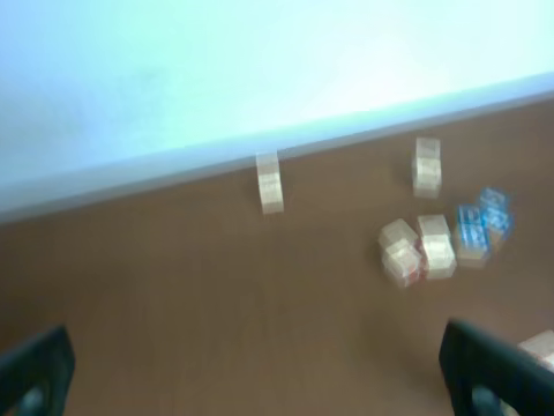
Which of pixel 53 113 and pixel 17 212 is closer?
pixel 53 113

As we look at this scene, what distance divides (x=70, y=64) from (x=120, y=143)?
0.429ft

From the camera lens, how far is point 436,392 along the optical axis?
1.190 ft

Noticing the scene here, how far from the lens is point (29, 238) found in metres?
0.528

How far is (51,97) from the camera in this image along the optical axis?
46.8 cm

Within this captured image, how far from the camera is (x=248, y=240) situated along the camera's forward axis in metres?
0.491

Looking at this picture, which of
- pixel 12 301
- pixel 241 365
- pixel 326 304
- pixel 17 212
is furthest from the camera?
pixel 17 212

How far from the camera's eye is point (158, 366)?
399 millimetres

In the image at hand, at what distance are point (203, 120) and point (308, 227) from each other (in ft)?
0.718

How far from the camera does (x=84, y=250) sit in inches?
19.89

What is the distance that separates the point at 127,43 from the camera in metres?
0.439

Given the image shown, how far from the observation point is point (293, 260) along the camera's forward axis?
0.467 metres

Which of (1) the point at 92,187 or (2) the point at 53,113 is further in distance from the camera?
(1) the point at 92,187

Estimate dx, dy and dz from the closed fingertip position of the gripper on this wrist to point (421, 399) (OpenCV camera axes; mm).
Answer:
(143, 148, 265)

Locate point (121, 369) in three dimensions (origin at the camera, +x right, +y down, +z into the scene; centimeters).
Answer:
(-17.0, 17.6, 40.0)

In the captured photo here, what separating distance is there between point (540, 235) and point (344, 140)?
11.22 inches

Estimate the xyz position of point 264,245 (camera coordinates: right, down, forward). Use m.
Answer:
(-0.016, 0.048, 0.485)

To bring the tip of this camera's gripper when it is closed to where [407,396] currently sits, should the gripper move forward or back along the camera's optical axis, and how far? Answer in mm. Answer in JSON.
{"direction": "forward", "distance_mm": 267}

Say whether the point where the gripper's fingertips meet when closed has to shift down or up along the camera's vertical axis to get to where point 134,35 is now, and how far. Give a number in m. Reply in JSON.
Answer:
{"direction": "up", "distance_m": 0.238}

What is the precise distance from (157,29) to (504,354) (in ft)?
1.546

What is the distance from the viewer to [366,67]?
53.8 cm

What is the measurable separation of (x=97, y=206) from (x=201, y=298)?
0.784 feet

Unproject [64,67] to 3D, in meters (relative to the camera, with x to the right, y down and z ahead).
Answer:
(-0.260, -0.171, 0.443)

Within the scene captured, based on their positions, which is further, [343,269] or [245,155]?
[245,155]

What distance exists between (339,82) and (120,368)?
1.530ft

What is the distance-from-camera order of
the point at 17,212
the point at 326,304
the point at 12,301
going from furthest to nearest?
the point at 17,212, the point at 12,301, the point at 326,304

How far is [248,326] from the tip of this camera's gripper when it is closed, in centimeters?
33.9
